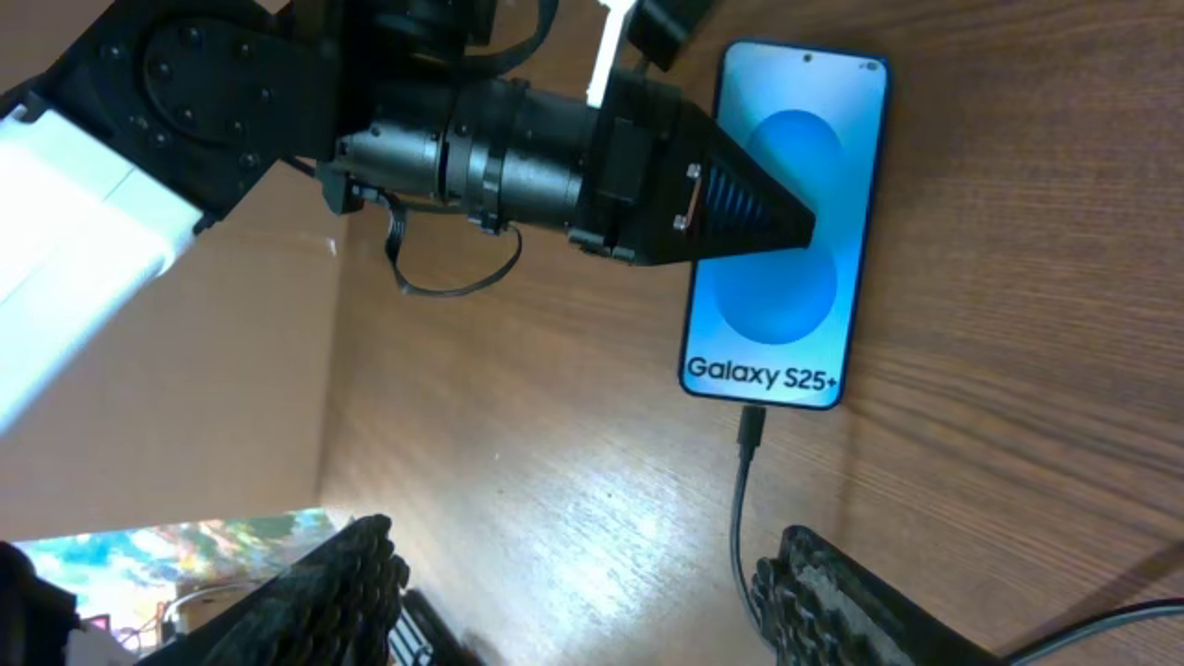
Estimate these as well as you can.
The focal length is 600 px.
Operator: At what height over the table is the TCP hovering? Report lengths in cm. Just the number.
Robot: 20.8
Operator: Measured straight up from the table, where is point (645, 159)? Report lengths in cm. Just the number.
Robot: 11.6
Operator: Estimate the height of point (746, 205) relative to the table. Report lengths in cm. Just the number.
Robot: 6.7
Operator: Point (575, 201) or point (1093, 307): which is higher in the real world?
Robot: point (575, 201)
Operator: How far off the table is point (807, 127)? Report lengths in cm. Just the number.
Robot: 2.6
